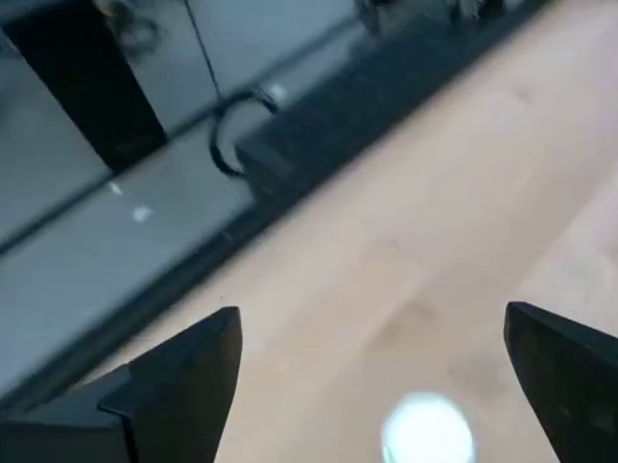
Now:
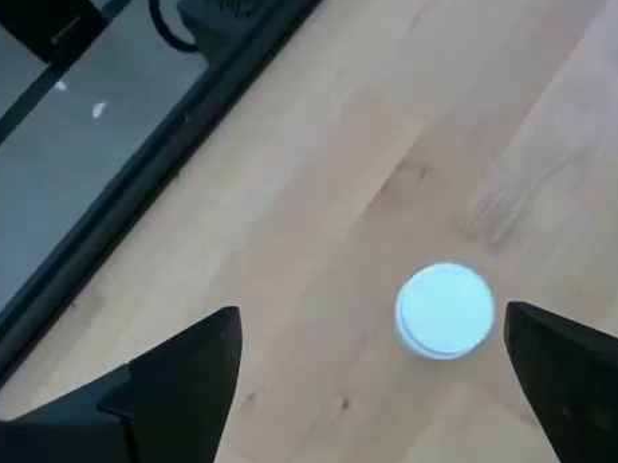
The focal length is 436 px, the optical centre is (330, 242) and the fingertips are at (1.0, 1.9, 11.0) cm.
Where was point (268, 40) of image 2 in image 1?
[306, 183]
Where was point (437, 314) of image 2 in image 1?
[419, 449]
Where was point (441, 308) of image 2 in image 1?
[423, 443]
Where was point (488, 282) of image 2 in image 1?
[471, 424]
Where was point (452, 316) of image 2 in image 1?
[433, 452]
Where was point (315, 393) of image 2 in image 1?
out of view
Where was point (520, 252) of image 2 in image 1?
[509, 405]
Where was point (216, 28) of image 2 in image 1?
[264, 165]
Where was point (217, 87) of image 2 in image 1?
[257, 214]
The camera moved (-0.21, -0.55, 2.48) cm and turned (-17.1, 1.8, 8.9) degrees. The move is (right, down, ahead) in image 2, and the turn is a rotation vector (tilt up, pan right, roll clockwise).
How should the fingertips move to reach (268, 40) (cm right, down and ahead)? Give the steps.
Same point in image 1: (306, 183)
Lens distortion: small
With the camera's turn undone = (306, 183) rotated by (17.1, -1.8, -8.9) degrees = (269, 47)
Shift in y = 47 - 40 = 7 px, too small to triangulate
Depth by eye ≈ 28.4 cm
Right of the camera = (x - centre x) · depth / focal length = (268 - 330) · 28.4 / 436 = -4.0 cm
Down from the camera = (y - centre y) · depth / focal length = (40 - 242) · 28.4 / 436 = -13.2 cm
Offset = (right, down, depth) - fingertips = (-4.0, -13.2, 28.4) - (1.0, 1.9, 11.0) = (-5.0, -15.1, 17.4) cm
Between the fingers? no
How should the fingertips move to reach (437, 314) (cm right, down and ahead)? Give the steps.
Same point in image 1: (419, 449)
Lens distortion: small
With the camera's turn undone = (419, 449) rotated by (17.1, -1.8, -8.9) degrees = (417, 292)
Shift in y = 292 - 314 = -22 px
Pixels from centre = 292 - 242 = 50 px
Depth = (focal length · move down - pixels from centre · move ahead) / shift = (436 · (-0.55) - 50 · 2.48) / (-22) = (-239.8 - 124) / (-22) = -363.8 / (-22) = 16.5 cm
Right of the camera = (x - centre x) · depth / focal length = (437 - 330) · 16.5 / 436 = 4.0 cm
Down from the camera = (y - centre y) · depth / focal length = (314 - 242) · 16.5 / 436 = 2.7 cm
Offset = (right, down, depth) - fingertips = (4.0, 2.7, 16.5) - (1.0, 1.9, 11.0) = (3.0, 0.8, 5.5) cm
Between the fingers? no
